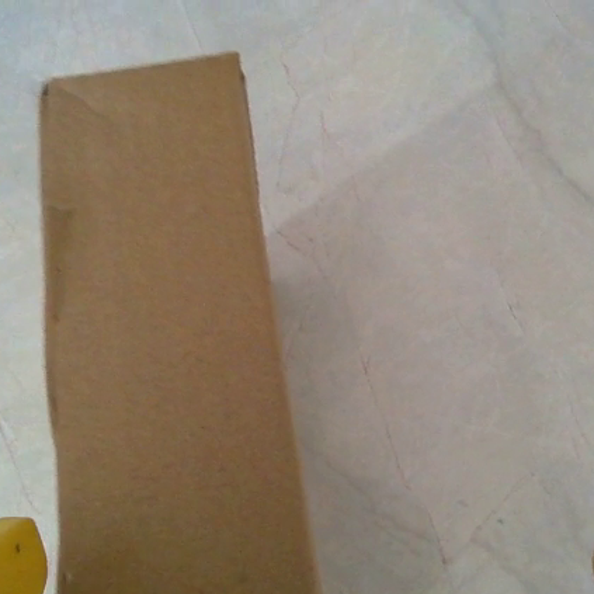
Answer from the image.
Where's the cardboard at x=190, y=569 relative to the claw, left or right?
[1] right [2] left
[2] left

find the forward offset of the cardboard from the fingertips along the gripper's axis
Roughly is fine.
7 millimeters

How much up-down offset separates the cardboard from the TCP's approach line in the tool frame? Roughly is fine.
down by 13 millimeters

